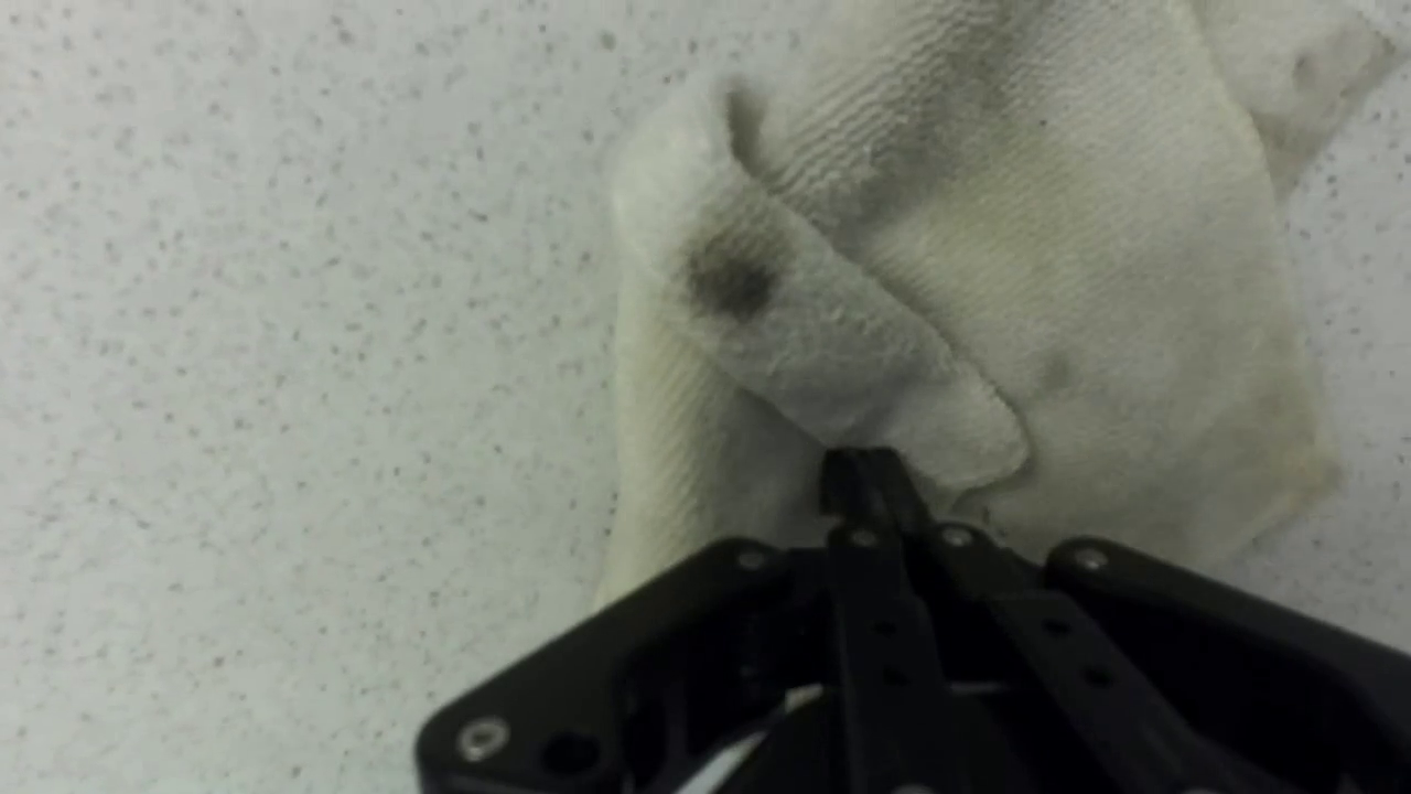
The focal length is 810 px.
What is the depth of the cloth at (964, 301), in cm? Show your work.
Physical span ≈ 14.1 cm
Edges: (620, 301), (1293, 301)
Span in the image = 1293 - 620 = 673 px
Distance = focal length * physical span / span in the image = 810 * 14.1 / 673 = 17.0 cm
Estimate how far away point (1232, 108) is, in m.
0.155
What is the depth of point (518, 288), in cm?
16.7
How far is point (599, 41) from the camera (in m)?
0.153
